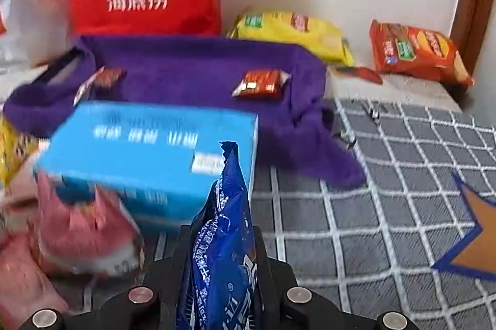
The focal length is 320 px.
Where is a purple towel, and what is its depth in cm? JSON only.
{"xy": [193, 69], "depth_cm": 40.8}
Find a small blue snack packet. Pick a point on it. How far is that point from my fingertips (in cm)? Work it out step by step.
Where the fingertips would meet: at (222, 242), depth: about 12.9 cm
Small blue snack packet: at (222, 267), depth: about 7.6 cm
Ahead = object depth - fingertip depth = 7.6 - 12.9 = -5.3 cm
Right of the fingertips: about -0.1 cm
Down from the fingertips: about -0.8 cm
Straight-line distance = sqrt(ahead^2 + right^2 + down^2) = sqrt((-5.3)^2 + (-0.1)^2 + (-0.8)^2) = 5.4 cm
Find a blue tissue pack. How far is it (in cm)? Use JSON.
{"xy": [153, 155], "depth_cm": 20.2}
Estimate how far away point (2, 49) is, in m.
0.416
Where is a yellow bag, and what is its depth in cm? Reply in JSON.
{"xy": [290, 33], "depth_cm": 42.7}
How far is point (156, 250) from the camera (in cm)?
21.4
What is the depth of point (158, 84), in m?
0.379
